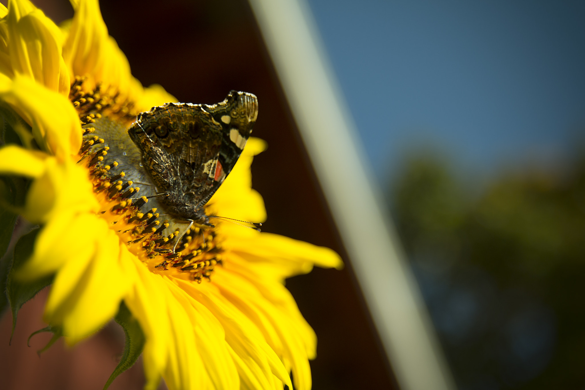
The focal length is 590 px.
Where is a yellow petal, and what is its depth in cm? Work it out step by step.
Location: (88, 290)
Edge pixels: (64, 333), (117, 237)
Apparent span = √((117 - 64)² + (333 - 237)²) = 110 px
True span ≈ 2.0 cm
Distance = focal length · true span / apparent span = 590 · 2.0 / 110 = 10.7 cm
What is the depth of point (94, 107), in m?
0.162
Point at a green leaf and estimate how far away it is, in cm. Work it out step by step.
Location: (20, 286)
Edge pixels: (10, 339), (30, 231)
Apparent span = √((30 - 10)² + (339 - 231)²) = 110 px
True span ≈ 2.3 cm
Distance = focal length · true span / apparent span = 590 · 2.3 / 110 = 12.3 cm
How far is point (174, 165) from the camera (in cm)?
17.1
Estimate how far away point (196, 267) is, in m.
0.163
